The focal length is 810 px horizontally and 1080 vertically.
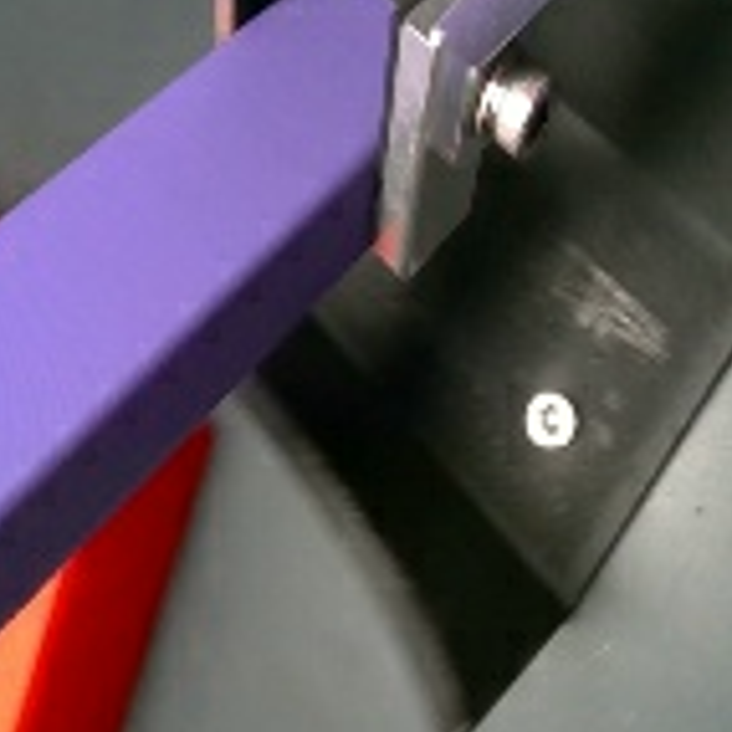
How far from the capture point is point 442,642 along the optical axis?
0.146 metres

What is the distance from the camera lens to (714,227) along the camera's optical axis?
0.177 metres

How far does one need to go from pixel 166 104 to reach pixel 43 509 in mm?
62

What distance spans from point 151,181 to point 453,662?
0.270ft

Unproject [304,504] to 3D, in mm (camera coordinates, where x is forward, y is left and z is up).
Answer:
(233, 18, -30)

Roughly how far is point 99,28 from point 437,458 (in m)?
0.166

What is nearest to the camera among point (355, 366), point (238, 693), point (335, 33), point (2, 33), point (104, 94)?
point (335, 33)

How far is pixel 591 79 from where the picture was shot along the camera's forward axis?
7.13 inches

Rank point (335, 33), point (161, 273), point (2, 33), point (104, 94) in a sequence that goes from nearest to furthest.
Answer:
point (161, 273)
point (335, 33)
point (104, 94)
point (2, 33)

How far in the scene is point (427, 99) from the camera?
129mm

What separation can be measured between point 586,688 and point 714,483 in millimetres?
47

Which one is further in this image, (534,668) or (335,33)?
(534,668)

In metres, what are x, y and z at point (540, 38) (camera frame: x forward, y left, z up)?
(0.185, -0.040, 0.057)

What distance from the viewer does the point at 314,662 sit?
9.13 inches

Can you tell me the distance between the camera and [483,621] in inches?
6.33

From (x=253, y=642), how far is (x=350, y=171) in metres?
0.134

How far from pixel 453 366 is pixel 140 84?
5.22 inches

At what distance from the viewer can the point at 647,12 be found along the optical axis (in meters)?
0.162

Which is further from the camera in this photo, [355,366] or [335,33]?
[355,366]

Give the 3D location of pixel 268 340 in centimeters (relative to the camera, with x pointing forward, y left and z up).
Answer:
(14.9, 1.8, 0.4)

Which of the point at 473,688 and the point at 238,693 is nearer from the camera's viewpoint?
the point at 473,688

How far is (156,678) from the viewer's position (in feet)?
0.849

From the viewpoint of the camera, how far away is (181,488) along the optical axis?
243mm
